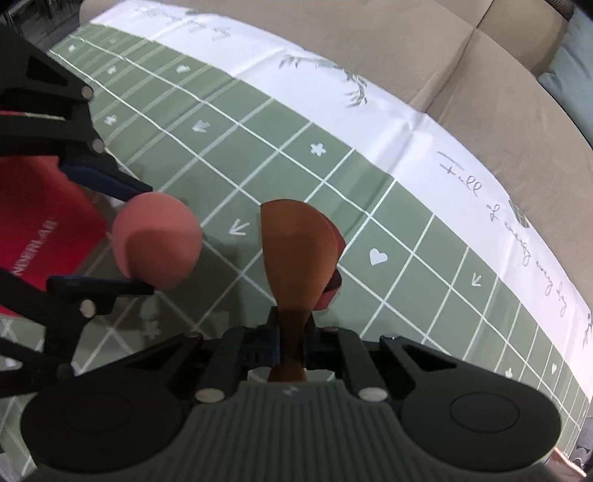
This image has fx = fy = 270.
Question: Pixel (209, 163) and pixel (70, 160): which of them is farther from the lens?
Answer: pixel (209, 163)

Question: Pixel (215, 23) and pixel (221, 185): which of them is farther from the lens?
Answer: pixel (215, 23)

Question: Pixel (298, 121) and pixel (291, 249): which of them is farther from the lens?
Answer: pixel (298, 121)

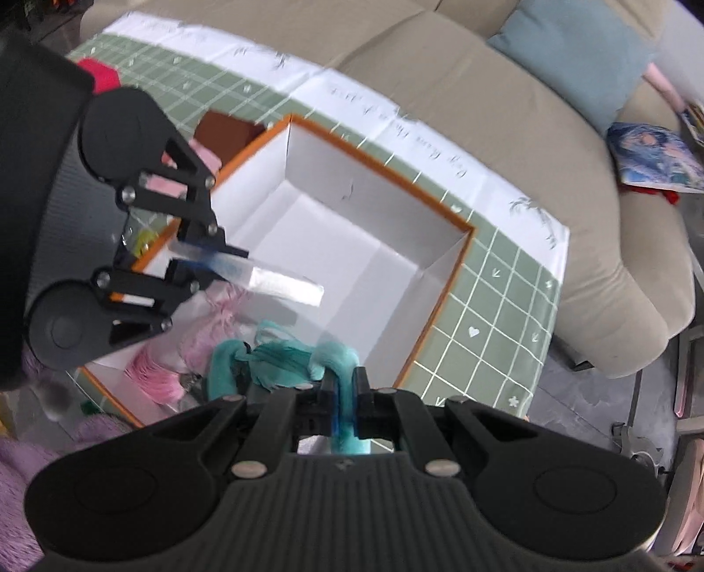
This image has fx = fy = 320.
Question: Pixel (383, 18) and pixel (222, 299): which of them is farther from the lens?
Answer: pixel (383, 18)

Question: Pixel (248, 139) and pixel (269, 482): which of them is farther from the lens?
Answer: pixel (248, 139)

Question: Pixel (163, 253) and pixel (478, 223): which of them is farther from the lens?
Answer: pixel (478, 223)

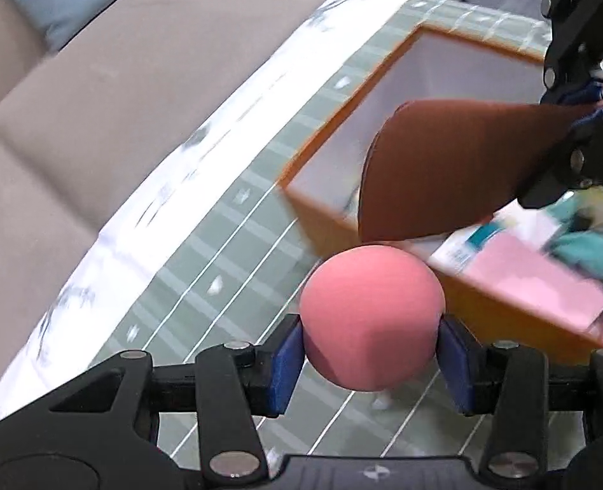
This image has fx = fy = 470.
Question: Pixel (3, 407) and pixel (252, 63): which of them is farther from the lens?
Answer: pixel (252, 63)

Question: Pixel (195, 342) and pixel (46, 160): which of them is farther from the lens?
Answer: pixel (46, 160)

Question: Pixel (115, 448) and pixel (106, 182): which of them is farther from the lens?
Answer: pixel (106, 182)

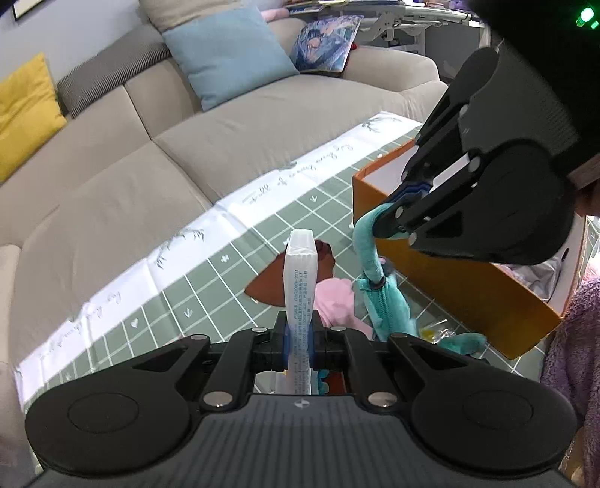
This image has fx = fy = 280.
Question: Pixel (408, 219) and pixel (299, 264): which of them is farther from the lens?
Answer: pixel (408, 219)

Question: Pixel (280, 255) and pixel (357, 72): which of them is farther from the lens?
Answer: pixel (357, 72)

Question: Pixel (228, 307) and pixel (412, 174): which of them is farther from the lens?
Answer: pixel (228, 307)

